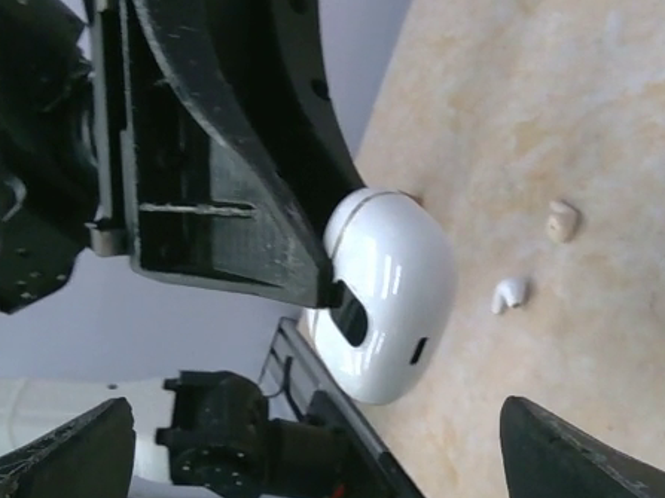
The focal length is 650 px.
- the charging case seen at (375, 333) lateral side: right
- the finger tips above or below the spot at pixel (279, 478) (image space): above
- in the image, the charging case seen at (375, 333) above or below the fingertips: above
